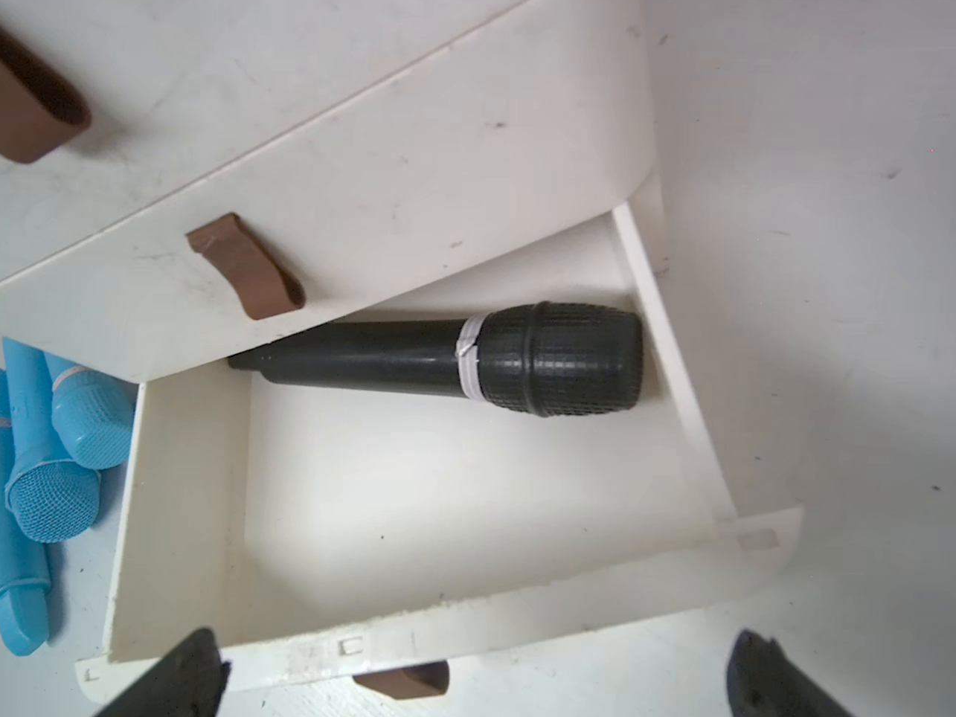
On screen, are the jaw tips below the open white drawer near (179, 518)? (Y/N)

Y

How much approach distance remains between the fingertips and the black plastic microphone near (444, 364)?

13.5 cm

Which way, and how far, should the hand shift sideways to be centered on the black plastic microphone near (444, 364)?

left: 1.1 cm

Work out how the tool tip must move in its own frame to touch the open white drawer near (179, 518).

left: 14.2 cm, down: 7.9 cm, forward: 12.5 cm

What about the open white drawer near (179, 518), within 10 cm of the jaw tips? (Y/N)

N

